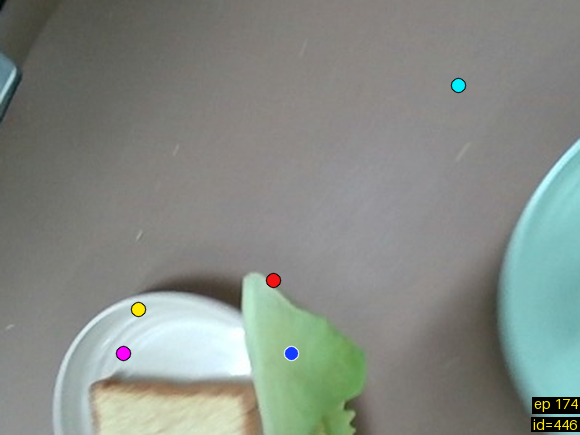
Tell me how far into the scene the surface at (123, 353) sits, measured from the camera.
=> Maybe 40.2 centimeters.
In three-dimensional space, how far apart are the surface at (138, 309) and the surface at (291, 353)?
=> It's about 23.0 centimeters.
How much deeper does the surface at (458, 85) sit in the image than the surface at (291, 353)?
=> The surface at (458, 85) sits 14.0 centimeters further back.
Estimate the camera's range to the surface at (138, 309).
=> It's roughly 37.8 centimeters from the lens.
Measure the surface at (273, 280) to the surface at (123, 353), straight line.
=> roughly 11.4 centimeters
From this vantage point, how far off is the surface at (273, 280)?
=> Looks like 36.5 centimeters.
